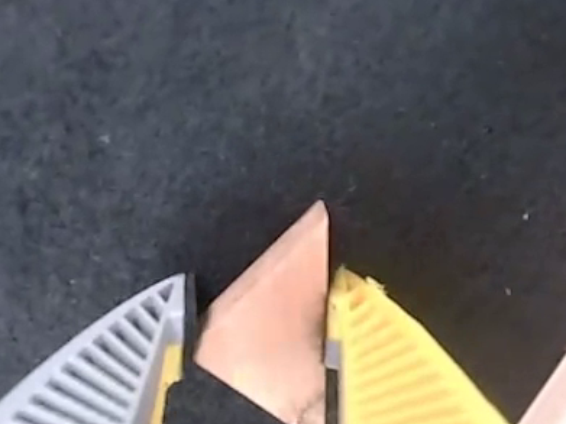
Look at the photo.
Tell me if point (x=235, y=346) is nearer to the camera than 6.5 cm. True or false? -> false
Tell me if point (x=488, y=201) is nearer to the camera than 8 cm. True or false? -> false
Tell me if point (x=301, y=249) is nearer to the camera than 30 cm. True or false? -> true
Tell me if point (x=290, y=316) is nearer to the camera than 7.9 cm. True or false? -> false
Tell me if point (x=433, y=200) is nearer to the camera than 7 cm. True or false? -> false
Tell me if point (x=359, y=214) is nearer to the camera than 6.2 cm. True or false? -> false
